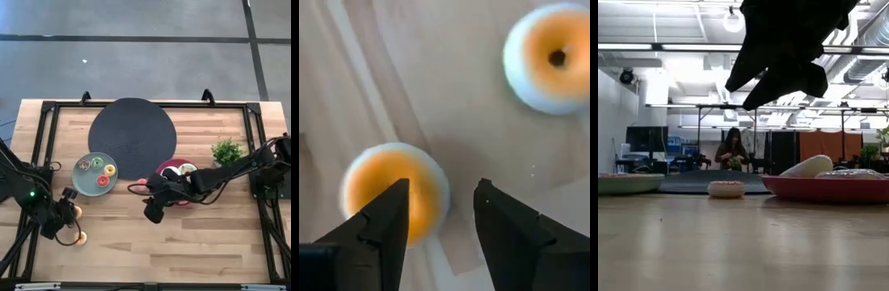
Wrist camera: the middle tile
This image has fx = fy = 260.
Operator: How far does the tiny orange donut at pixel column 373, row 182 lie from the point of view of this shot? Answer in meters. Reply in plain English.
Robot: Measured from the camera, the tiny orange donut at pixel column 373, row 182 is 0.113 meters away.
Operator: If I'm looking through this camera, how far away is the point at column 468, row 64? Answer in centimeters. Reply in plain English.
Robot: Relative to the camera, the point at column 468, row 64 sits at a depth of 13.4 centimeters.
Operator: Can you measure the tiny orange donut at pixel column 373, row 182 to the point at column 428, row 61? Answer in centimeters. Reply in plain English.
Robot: The estimated distance from the point at column 428, row 61 to the tiny orange donut at pixel column 373, row 182 is 6.7 centimeters.
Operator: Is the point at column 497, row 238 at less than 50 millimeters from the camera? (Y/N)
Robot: N
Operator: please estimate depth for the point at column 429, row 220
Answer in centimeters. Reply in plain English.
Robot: In camera coordinates, the point at column 429, row 220 has a depth of 11.6 centimeters.
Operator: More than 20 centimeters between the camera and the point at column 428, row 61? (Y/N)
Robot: N
